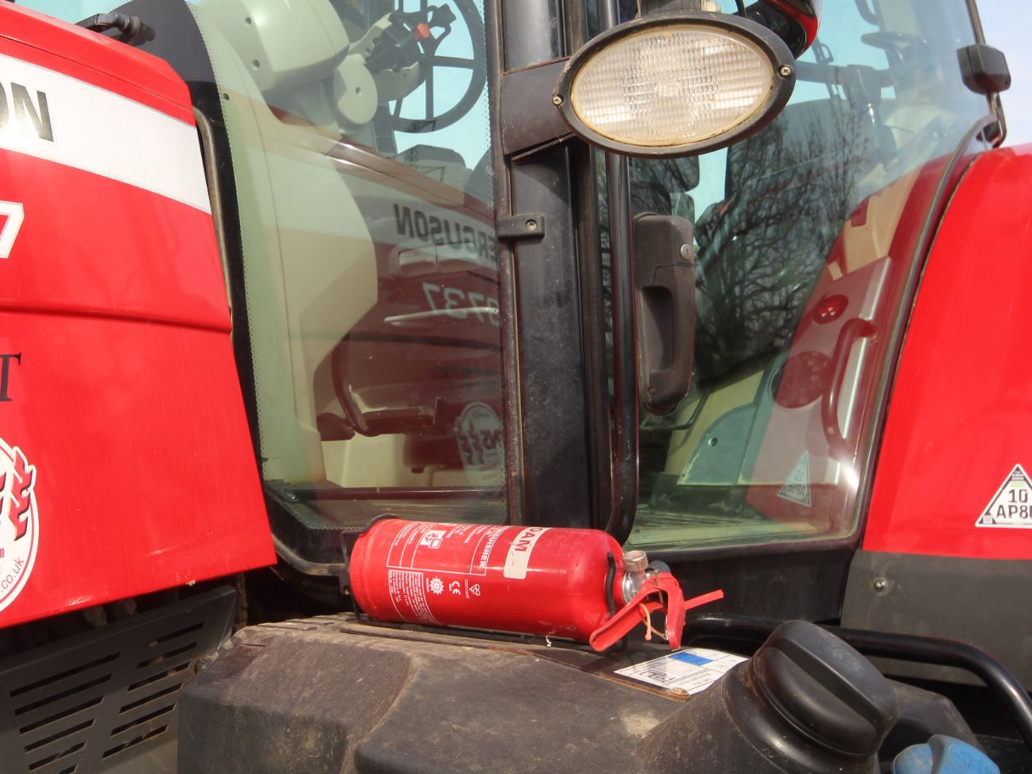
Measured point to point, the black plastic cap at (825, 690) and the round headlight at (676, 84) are 0.50 metres apart.
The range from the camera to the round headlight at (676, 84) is 1.36 metres.
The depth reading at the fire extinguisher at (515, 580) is 1.38 metres.
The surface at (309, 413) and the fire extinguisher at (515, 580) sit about 0.36 metres from each other.
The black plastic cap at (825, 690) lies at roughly 1.12 metres from the camera.
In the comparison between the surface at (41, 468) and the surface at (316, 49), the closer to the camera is the surface at (41, 468).
